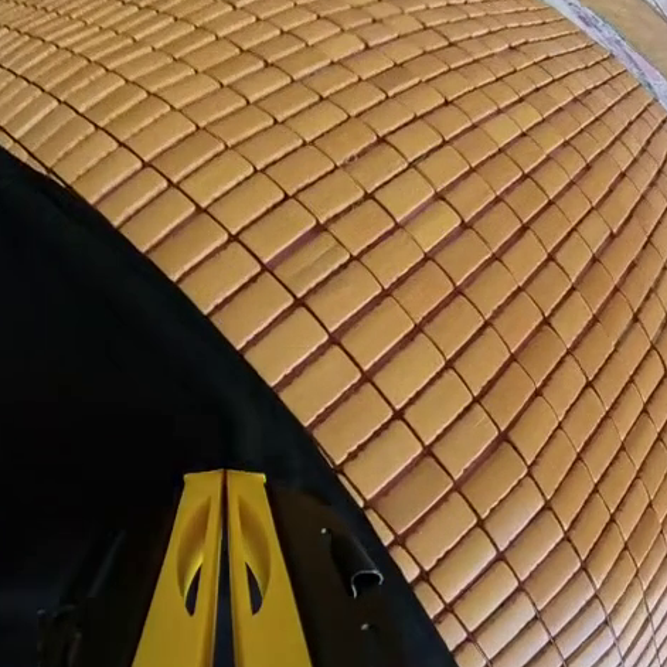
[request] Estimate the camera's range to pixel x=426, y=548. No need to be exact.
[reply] about 8 inches
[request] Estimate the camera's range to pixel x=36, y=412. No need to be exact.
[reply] about 6 inches
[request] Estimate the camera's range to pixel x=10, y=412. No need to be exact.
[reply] about 6 inches
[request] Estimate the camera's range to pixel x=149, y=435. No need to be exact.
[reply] about 7 inches
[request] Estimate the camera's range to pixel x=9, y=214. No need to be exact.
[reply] about 8 inches
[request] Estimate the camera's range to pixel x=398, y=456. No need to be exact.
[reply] about 8 inches
